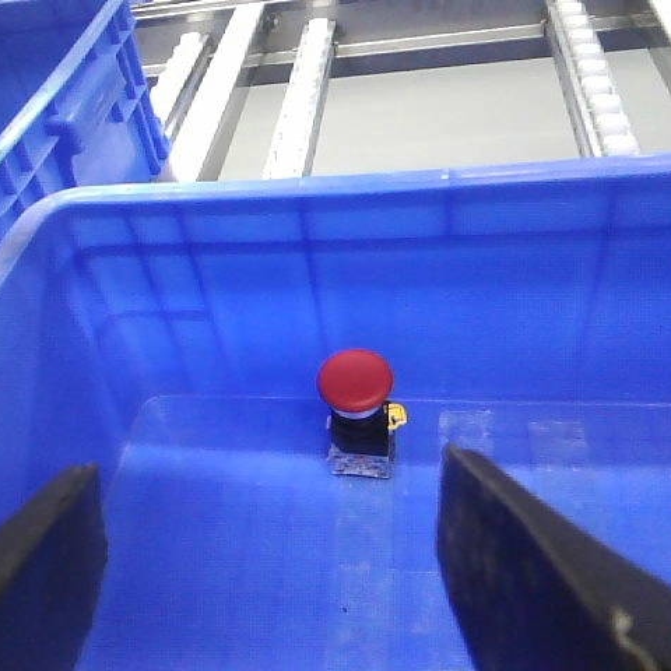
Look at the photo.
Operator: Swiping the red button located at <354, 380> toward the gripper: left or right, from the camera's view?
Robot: Left.
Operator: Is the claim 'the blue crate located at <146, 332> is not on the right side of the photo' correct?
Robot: Yes.
